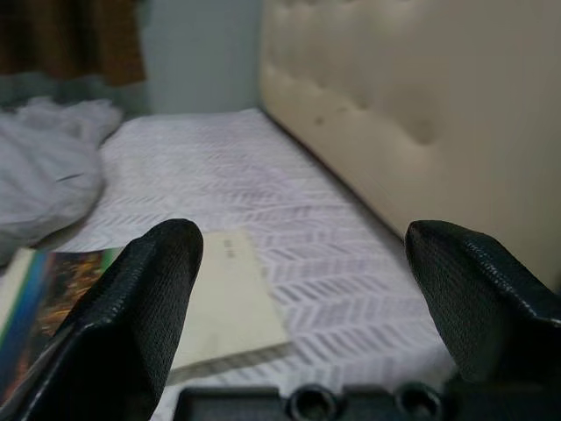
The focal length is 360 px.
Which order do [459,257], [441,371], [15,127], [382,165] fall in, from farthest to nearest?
[15,127]
[382,165]
[441,371]
[459,257]

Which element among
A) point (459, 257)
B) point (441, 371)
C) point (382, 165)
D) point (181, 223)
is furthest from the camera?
point (382, 165)

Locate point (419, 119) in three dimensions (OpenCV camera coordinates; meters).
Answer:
(0.167, -0.108, 0.421)

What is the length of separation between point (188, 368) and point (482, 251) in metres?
0.320

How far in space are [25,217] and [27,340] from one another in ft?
0.584

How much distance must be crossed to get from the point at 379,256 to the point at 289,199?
0.199m

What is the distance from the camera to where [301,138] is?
81.3cm

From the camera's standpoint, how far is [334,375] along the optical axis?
0.348m

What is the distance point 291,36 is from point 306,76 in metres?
0.133

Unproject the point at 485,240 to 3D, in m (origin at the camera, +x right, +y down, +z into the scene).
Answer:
(0.045, 0.007, 0.077)

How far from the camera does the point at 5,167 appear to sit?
62.7cm

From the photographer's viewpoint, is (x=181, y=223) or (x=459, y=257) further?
(x=181, y=223)

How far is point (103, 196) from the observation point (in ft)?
2.002

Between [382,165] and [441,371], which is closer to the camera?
[441,371]

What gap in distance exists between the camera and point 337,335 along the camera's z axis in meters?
0.376

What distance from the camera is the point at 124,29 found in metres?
0.895

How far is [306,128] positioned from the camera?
769 millimetres

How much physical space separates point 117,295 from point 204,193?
0.580 m

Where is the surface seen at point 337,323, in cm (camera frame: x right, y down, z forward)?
(6.3, 12.4, 38.7)

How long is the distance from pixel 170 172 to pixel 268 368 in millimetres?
482

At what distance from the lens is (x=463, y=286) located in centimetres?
7.3

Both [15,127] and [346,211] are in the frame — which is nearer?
[346,211]

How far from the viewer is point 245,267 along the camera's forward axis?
1.469ft
